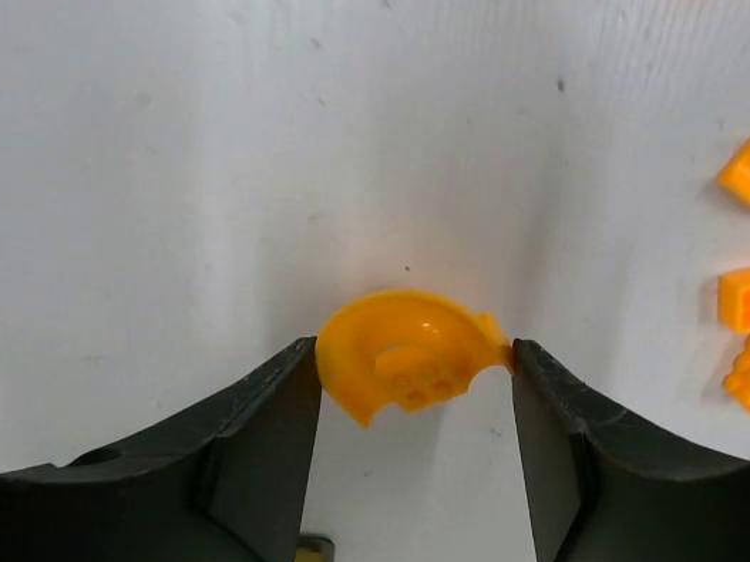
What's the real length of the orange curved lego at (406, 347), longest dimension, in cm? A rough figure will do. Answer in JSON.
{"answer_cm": 5}
